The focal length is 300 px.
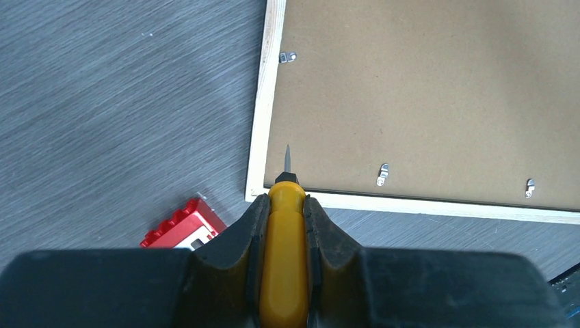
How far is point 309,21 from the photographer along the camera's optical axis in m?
0.26

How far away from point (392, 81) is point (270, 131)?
0.12 meters

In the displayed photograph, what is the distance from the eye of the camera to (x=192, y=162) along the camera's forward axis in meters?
0.27

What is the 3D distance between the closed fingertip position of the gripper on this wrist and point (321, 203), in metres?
0.15

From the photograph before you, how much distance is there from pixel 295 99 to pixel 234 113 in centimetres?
5.7

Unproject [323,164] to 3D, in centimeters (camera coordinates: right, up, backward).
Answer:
(3.2, 0.2, -28.8)

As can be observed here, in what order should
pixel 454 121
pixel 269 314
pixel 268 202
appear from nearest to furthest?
pixel 269 314 → pixel 268 202 → pixel 454 121

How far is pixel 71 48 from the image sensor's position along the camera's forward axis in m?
0.23

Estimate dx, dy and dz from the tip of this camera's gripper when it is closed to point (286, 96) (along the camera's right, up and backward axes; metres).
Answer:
(0.000, 0.081, -0.120)

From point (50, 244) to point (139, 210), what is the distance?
0.272 ft

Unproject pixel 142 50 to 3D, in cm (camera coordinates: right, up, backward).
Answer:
(-12.2, 9.6, -24.3)

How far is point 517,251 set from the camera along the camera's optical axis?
1.210 feet

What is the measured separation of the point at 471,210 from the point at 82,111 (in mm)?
399

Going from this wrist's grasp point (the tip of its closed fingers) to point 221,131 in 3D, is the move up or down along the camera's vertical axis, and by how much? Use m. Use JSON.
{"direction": "up", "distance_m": 0.049}

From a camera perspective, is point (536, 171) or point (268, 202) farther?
point (536, 171)

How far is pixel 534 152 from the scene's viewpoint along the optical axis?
1.076 ft

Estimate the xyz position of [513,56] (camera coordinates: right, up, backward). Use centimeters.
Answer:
(22.8, 11.1, -29.7)

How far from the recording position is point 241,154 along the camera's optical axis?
0.28m

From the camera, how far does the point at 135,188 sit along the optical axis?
26.8 cm

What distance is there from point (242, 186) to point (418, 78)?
19.9 centimetres

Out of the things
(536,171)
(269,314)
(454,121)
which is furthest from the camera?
(536,171)

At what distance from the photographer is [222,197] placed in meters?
0.28

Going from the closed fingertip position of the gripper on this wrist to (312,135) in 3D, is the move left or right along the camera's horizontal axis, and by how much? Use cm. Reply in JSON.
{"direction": "right", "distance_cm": 2.4}

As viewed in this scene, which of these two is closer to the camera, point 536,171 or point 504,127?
point 504,127

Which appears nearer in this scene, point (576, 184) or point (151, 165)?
point (151, 165)

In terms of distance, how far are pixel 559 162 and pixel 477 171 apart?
0.356 ft

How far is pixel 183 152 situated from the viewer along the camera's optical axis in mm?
268
